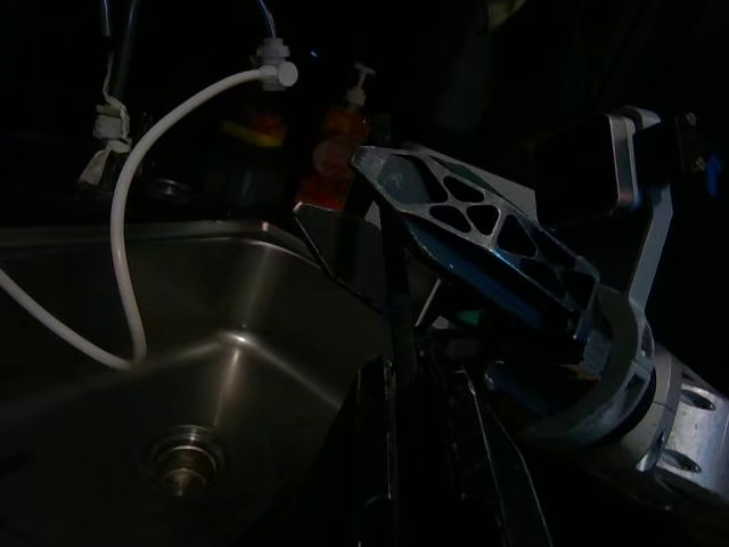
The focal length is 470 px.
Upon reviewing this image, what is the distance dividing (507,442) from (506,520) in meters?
0.013

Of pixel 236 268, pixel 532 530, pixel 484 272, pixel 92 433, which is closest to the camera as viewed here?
pixel 532 530

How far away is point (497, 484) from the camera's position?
0.065m

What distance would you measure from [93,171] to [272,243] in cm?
27.7

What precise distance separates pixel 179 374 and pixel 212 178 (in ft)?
0.964

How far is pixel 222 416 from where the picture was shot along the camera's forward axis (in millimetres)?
610

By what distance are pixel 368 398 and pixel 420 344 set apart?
23 millimetres

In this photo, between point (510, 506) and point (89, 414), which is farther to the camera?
point (89, 414)

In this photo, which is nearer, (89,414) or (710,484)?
(710,484)

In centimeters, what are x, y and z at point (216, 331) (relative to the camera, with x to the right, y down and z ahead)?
(-23.7, 8.7, 70.7)

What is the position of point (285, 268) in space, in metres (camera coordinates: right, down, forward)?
(-0.133, -0.009, 0.714)

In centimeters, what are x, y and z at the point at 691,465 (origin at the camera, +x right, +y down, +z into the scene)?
(10.3, 6.2, 14.7)

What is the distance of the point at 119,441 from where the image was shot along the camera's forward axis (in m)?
0.514

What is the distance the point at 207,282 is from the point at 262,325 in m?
0.118

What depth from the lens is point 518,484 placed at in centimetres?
6.5

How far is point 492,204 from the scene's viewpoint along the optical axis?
0.129m

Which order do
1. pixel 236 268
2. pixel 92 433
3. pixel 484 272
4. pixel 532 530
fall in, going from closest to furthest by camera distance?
pixel 532 530
pixel 484 272
pixel 92 433
pixel 236 268

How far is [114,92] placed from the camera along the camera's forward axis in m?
0.494

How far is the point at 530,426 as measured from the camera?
141 millimetres

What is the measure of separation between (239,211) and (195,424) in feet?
1.070

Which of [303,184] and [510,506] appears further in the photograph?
[303,184]

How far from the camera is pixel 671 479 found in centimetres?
14.6

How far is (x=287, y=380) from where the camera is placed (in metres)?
0.702
